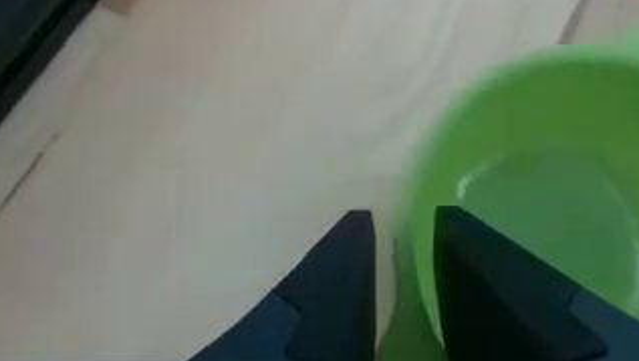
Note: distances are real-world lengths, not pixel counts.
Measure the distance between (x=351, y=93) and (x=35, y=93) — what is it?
9.2 centimetres

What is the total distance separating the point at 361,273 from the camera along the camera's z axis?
8.2 centimetres

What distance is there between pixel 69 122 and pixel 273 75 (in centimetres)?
5.9

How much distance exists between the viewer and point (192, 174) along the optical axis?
7.03 inches

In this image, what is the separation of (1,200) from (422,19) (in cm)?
12.8

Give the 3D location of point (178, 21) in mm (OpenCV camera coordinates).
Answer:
(-42, -48, 194)

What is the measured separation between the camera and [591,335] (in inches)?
2.53

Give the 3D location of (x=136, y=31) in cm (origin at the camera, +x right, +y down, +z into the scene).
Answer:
(-5.5, -4.5, 19.4)

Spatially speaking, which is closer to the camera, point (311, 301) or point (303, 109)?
point (311, 301)

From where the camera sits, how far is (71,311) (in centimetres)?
16.9

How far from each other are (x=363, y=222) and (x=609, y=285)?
63 millimetres

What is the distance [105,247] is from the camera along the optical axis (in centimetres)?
17.4

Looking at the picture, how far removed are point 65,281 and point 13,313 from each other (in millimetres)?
15

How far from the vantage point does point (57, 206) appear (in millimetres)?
178

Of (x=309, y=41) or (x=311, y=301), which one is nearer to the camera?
(x=311, y=301)

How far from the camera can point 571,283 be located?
0.076 m

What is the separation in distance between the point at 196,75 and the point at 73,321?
0.073m

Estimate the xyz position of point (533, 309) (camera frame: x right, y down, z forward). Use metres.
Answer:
(0.023, 0.014, 0.070)

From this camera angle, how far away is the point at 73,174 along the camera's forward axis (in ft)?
0.594

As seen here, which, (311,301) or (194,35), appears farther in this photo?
(194,35)

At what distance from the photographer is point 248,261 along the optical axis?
16.9cm
